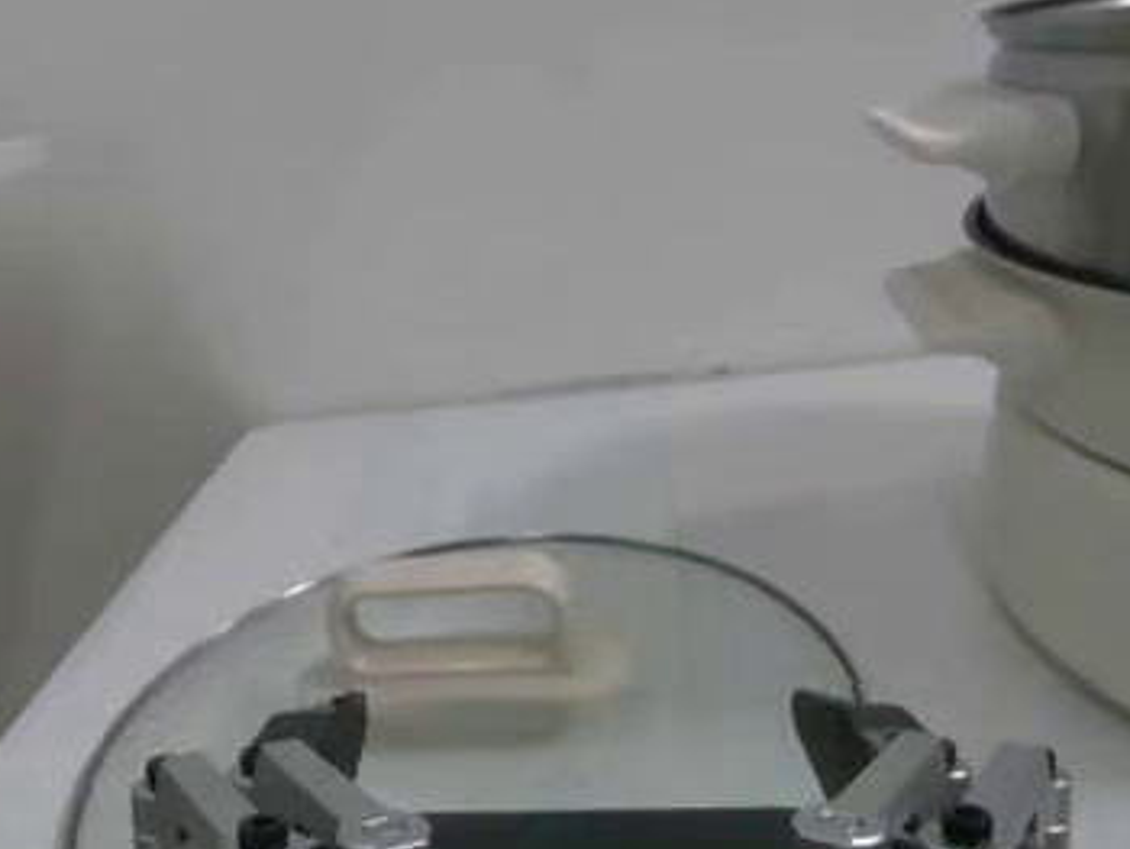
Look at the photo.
The handle near 973,314 measures one inch across.
